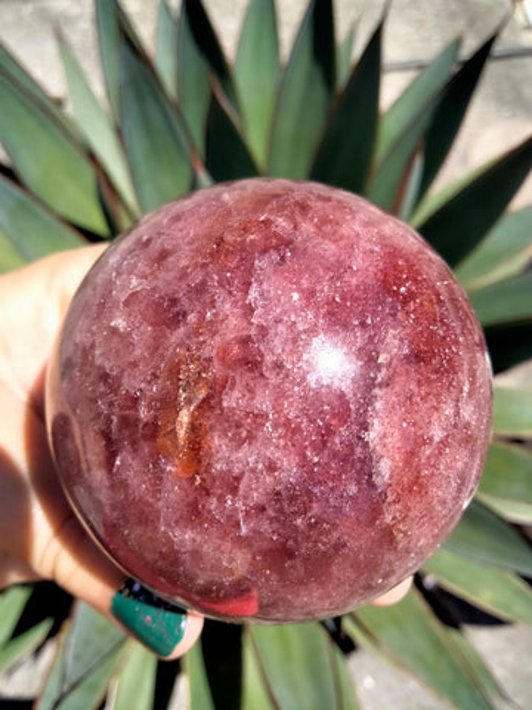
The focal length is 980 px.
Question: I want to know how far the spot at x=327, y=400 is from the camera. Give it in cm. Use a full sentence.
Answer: The distance between the camera and the spot at x=327, y=400 comes out to 20.7 cm.

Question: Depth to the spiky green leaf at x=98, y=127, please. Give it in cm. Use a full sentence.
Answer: The distance from the camera to the spiky green leaf at x=98, y=127 is 38.7 cm.

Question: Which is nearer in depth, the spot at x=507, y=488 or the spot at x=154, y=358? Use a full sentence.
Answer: Of the spot at x=507, y=488 and the spot at x=154, y=358, the shallower in depth is the spot at x=154, y=358.

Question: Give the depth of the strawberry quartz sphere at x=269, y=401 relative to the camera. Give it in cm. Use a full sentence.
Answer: The range from the camera to the strawberry quartz sphere at x=269, y=401 is 20.6 cm.

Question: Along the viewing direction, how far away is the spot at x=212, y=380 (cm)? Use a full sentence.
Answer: The estimated depth of the spot at x=212, y=380 from the camera is 20.8 cm.

